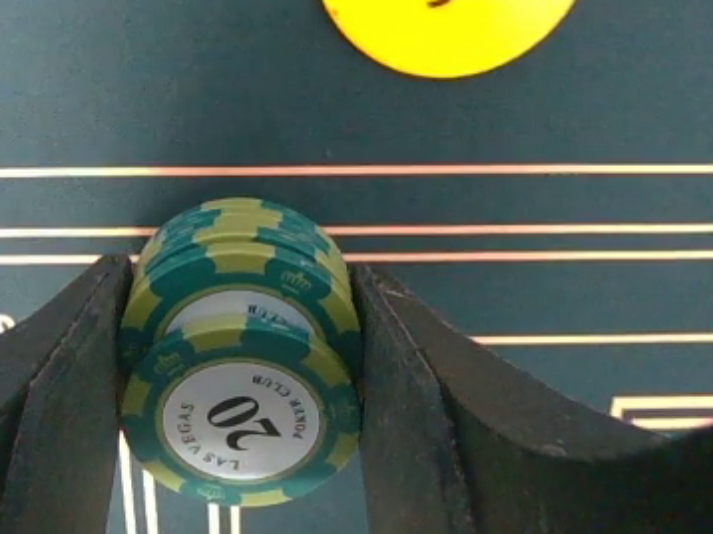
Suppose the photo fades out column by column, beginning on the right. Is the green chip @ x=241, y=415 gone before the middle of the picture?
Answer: no
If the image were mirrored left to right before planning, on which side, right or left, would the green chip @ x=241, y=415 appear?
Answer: right
